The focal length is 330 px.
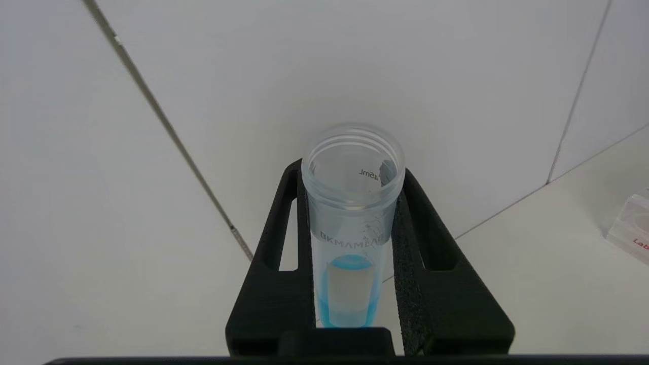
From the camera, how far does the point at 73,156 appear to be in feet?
0.640

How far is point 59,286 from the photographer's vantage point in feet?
0.773

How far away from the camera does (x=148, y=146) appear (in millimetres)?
210

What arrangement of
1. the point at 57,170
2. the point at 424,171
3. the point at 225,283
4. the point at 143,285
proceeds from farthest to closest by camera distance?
1. the point at 424,171
2. the point at 225,283
3. the point at 143,285
4. the point at 57,170

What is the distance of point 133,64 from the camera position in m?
0.182

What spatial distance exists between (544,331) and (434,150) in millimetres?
229

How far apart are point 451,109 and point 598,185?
0.308 metres

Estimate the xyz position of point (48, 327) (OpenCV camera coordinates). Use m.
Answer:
(-0.209, 0.113, 0.249)

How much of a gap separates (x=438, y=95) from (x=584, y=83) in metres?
0.220

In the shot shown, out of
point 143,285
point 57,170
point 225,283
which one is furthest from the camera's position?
point 225,283

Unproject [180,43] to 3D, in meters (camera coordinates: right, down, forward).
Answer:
(-0.080, -0.078, 0.186)

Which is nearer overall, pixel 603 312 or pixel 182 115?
pixel 182 115

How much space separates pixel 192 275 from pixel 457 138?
0.936 ft

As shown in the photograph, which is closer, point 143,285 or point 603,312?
point 143,285

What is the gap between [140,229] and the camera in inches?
9.43

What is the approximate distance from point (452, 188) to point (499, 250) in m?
0.129

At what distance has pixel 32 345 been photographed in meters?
0.252

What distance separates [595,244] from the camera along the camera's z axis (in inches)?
15.60

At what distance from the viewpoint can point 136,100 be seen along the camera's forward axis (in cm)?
19.3

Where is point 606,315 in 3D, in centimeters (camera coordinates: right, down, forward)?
(30.0, 14.2, 34.2)

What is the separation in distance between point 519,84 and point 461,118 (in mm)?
75

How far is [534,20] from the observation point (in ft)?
0.965
